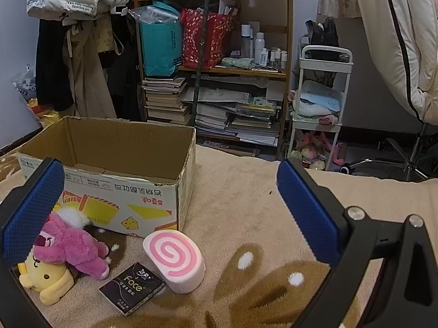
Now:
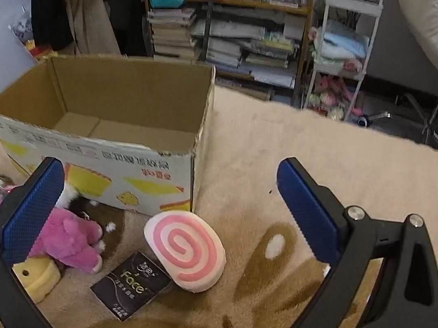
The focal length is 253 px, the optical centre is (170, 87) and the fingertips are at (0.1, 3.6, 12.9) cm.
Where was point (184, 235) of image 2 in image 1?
[173, 245]
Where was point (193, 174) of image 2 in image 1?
[177, 200]
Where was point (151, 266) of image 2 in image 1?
[148, 271]
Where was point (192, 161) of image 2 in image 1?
[176, 189]
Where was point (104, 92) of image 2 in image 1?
[111, 148]
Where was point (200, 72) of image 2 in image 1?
[187, 133]
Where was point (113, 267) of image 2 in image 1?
[117, 274]
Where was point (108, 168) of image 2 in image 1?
[117, 197]
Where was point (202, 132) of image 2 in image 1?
[184, 173]
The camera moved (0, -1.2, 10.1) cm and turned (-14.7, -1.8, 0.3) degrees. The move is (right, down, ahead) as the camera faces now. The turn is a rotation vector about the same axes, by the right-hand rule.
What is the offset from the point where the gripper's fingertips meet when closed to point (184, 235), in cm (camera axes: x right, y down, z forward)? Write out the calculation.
Same point in image 1: (173, 245)
Lens distortion: too large to triangulate
Depth ≈ 18.7 cm
Right of the camera ≈ 1.2 cm
Down from the camera ≈ 12.5 cm
Offset = (right, down, depth) - fingertips = (1.2, 12.5, 18.7) - (0.1, 3.6, 12.9) = (1.1, 8.9, 5.8) cm
Would closing now pinch that exact spot? no
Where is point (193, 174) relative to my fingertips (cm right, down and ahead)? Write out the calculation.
Same point in image 1: (177, 200)
Lens distortion: too large to triangulate
Depth ≈ 19.1 cm
Right of the camera ≈ 1.8 cm
Down from the camera ≈ 6.9 cm
Offset = (right, down, depth) - fingertips = (1.8, 6.9, 19.1) - (0.1, 3.6, 12.9) = (1.7, 3.3, 6.2) cm
Would closing now pinch that exact spot? no
